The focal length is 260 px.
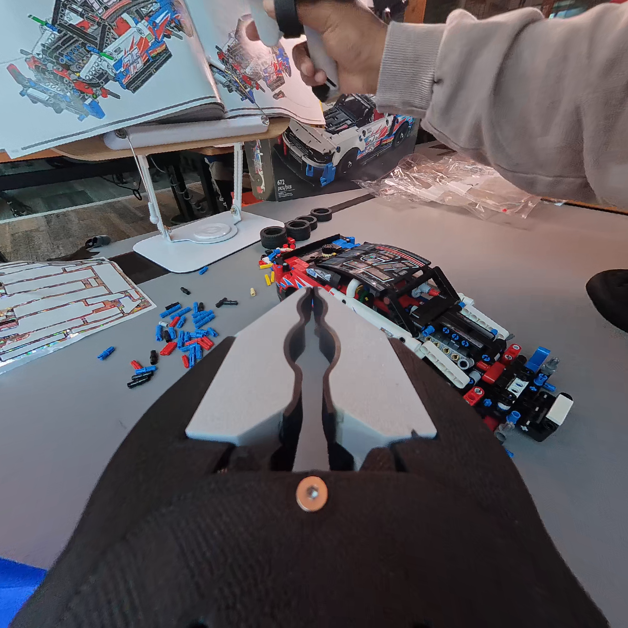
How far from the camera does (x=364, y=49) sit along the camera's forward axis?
27.5 centimetres

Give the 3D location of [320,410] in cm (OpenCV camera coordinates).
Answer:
(0.5, 7.6, 20.7)

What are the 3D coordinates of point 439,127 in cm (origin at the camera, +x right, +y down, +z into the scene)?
(14.3, -21.2, 29.9)

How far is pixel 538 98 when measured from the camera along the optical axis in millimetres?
253

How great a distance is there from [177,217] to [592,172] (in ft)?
9.202

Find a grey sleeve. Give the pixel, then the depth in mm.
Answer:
[503, 98], 260 mm

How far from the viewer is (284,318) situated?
10.6cm

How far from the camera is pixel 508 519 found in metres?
0.050

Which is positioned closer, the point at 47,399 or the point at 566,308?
the point at 47,399

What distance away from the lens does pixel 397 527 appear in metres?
0.046

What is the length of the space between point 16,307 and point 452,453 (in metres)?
0.425

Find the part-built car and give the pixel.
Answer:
(401,305)

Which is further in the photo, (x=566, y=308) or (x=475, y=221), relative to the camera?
(x=475, y=221)

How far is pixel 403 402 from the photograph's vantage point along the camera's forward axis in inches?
2.85

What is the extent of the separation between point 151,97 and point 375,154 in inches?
20.00

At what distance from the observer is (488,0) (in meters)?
4.579

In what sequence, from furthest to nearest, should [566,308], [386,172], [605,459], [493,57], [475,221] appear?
[386,172]
[475,221]
[566,308]
[493,57]
[605,459]

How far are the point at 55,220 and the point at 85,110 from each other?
335.0cm

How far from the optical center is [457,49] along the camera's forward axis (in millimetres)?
251
